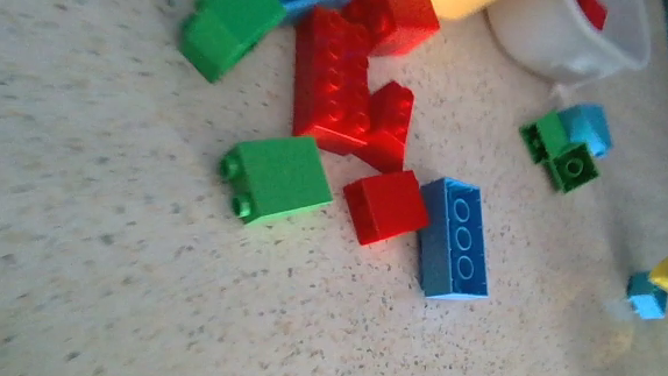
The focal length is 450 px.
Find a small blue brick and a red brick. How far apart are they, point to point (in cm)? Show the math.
Small blue brick: at (645, 296), depth ≈ 40.8 cm
Red brick: at (385, 205), depth ≈ 22.5 cm
Gap in the image plane ≈ 25.1 cm
Depth gap = 40.8 − 22.5 = 18.3 cm
Total distance = √(gap in the image plane² + depth gap²) = √(25.1² + 18.3²) = 31.1 cm
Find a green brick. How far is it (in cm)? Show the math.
Position in the image: (275, 176)
Edges: (229, 189), (320, 163)
Size in pixels = √((320 − 229)² + (189 − 163)²) = 95 px
Actual size ≈ 4.1 cm
Depth = focal length × actual size ÷ size in pixels = 450 × 4.1 ÷ 95 = 19.4 cm
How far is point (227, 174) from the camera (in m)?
0.182
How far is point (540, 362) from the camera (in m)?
0.312
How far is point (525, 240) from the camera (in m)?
0.328
